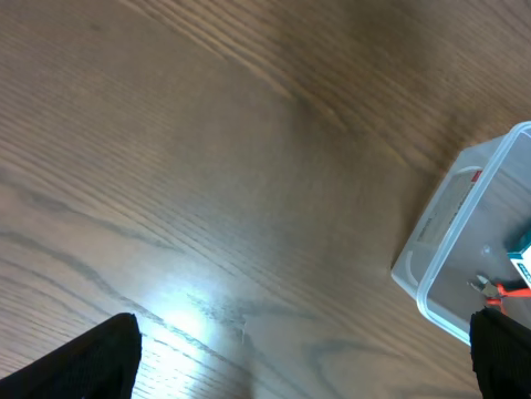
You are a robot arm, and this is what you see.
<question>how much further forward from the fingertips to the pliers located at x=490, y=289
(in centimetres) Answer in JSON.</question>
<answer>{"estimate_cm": 23.9}</answer>
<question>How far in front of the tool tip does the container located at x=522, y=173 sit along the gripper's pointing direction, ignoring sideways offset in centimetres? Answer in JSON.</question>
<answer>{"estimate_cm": 29.7}</answer>
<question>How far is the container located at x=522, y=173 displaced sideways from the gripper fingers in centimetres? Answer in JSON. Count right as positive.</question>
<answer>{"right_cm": 22.6}</answer>
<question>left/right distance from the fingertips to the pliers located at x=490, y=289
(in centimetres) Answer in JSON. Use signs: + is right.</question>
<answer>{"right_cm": 19.0}</answer>
